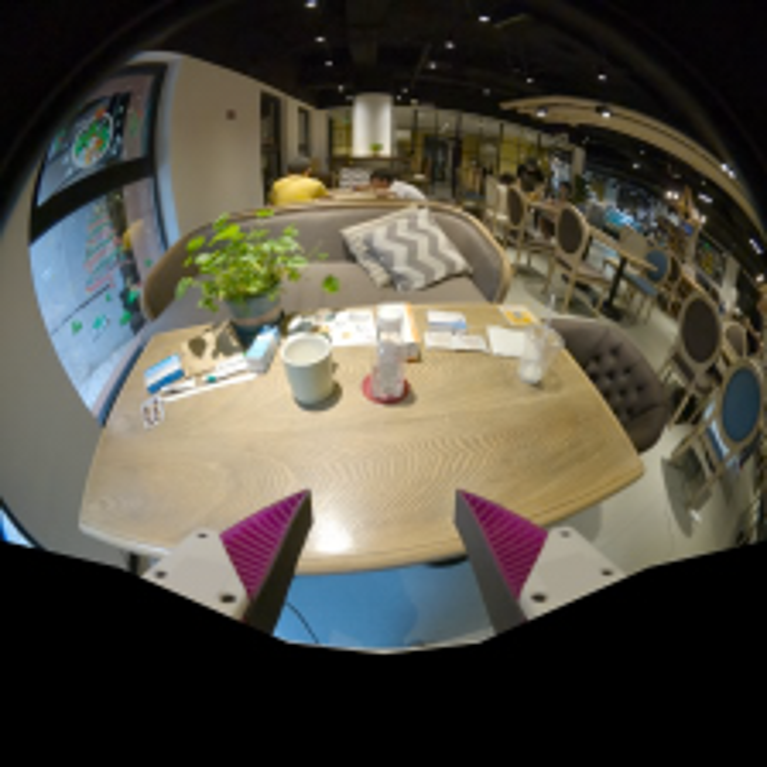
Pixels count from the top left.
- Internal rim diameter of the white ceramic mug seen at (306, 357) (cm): 7.7cm
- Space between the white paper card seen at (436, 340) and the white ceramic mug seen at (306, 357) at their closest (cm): 23.5cm
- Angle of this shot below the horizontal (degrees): 45 degrees
